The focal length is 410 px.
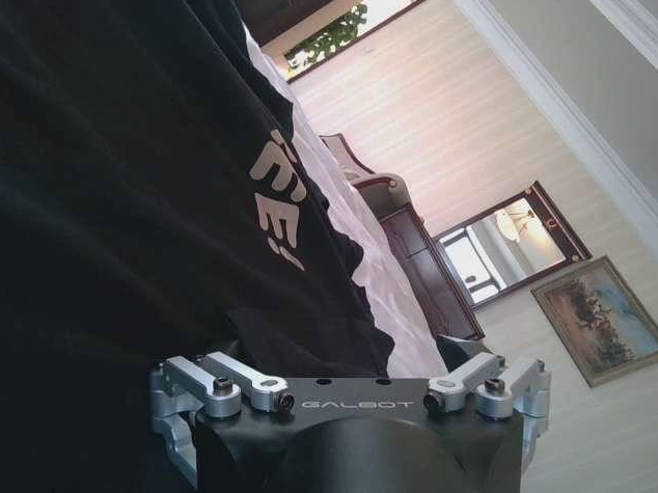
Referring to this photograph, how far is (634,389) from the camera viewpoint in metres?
2.785

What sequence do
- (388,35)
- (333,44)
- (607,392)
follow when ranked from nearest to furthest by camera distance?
(607,392) < (388,35) < (333,44)

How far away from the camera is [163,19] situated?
0.774ft

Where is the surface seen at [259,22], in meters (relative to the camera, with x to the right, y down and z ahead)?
(-0.761, -2.476, 4.451)

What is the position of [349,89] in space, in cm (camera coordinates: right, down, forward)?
(20.4, -158.4, 410.0)

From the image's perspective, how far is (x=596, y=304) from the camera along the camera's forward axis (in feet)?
9.762

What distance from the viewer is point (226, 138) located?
0.267m

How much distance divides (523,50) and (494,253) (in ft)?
6.106

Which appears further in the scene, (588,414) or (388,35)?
(388,35)

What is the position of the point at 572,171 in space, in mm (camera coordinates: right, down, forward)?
(1959, -602, 3263)

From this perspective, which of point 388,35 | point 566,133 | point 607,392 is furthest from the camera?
point 388,35

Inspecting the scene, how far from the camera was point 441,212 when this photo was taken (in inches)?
138.07

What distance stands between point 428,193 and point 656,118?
63.29 inches

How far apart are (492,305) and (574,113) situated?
173.2cm

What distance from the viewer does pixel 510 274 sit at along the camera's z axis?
3.191 m

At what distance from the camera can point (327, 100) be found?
414.6 cm

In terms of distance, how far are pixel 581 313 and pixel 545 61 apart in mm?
2095

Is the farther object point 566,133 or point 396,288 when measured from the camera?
point 566,133

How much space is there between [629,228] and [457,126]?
5.194ft

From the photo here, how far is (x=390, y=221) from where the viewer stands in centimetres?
314.1

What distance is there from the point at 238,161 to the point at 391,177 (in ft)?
9.050

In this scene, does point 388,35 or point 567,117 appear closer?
point 567,117

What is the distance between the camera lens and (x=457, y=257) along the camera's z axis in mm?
3348
